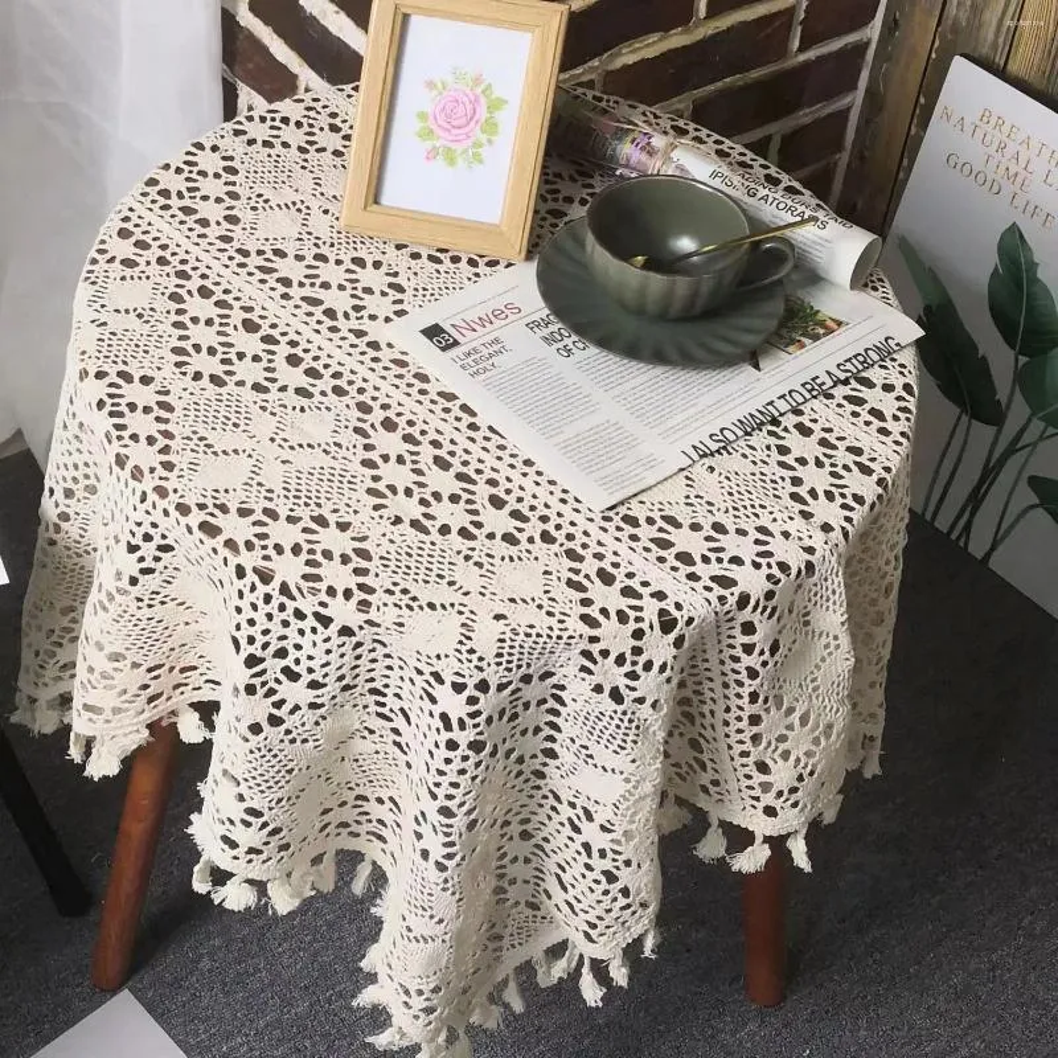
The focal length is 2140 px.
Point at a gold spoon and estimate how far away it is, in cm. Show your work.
Location: (718, 246)
Opposite edges: (634, 267), (817, 218)
Size in pixels = √((817 - 634)² + (267 - 218)²) = 189 px
True size ≈ 11.7 cm
Distance = focal length × true size / size in pixels = 2140 × 11.7 / 189 = 132.5 cm
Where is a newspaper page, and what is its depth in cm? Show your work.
Location: (635, 397)
Opposite edges: (385, 337), (921, 333)
Size in pixels = √((921 - 385)² + (337 - 333)²) = 536 px
True size ≈ 32.7 cm
Distance = focal length × true size / size in pixels = 2140 × 32.7 / 536 = 130.6 cm
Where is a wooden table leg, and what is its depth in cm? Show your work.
Location: (134, 854)
Opposite edges: (105, 989), (163, 725)
Size in pixels = √((163 - 105)² + (989 - 725)²) = 270 px
True size ≈ 18.2 cm
Distance = focal length × true size / size in pixels = 2140 × 18.2 / 270 = 144.3 cm
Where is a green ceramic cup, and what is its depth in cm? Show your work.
Location: (669, 237)
Opposite edges: (587, 229), (788, 269)
Size in pixels = √((788 - 587)² + (269 - 229)²) = 205 px
True size ≈ 12.9 cm
Distance = focal length × true size / size in pixels = 2140 × 12.9 / 205 = 134.7 cm
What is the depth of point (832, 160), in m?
1.808
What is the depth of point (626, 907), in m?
1.283
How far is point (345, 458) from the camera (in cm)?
124.3
